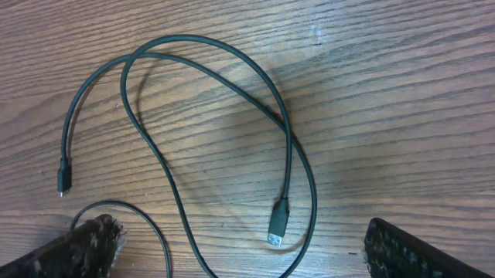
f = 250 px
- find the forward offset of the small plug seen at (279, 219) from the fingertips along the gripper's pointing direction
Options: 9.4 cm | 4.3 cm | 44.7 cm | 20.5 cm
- 9.4 cm
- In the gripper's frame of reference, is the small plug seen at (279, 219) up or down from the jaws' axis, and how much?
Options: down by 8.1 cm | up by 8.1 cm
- down by 8.1 cm
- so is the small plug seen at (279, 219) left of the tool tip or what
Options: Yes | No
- No
